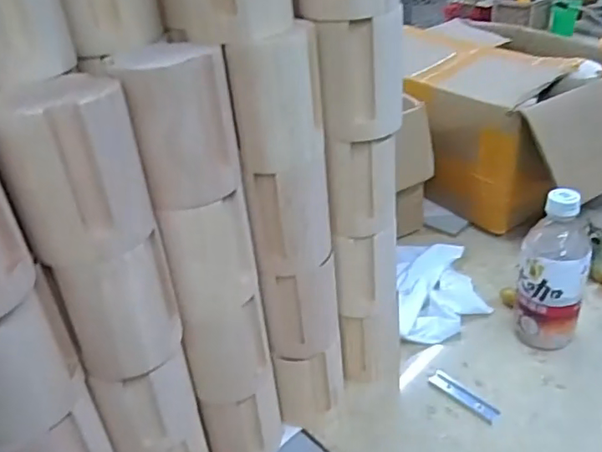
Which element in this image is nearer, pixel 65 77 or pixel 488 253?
pixel 65 77

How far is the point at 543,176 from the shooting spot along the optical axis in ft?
2.385

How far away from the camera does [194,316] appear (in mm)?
439

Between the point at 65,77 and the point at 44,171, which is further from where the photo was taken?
the point at 65,77

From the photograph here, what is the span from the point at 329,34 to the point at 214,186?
14.7 centimetres

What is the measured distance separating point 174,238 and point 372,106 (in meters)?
0.192

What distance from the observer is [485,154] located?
30.53 inches

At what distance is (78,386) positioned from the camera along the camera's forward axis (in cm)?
36.8

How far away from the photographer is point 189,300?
43.0 centimetres

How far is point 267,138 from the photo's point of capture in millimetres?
407

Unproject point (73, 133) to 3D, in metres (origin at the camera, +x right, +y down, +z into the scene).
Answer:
(-0.128, -0.052, 0.304)

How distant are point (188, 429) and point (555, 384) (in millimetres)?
392

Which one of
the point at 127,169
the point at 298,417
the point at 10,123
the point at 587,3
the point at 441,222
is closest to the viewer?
the point at 10,123

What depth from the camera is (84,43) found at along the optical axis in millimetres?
385

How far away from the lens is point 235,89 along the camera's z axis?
0.394 metres

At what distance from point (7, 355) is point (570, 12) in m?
1.973

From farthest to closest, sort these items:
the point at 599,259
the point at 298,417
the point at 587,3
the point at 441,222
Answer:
the point at 587,3 → the point at 441,222 → the point at 599,259 → the point at 298,417

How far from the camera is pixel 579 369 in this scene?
1.964 feet

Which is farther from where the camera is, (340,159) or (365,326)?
(365,326)

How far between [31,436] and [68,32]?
26.9 centimetres

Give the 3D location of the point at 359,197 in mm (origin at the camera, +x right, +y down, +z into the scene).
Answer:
(54, -25, 493)

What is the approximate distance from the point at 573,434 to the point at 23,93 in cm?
56.1

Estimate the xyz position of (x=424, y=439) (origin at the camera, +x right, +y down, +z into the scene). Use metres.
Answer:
(0.124, 0.214, 0.543)
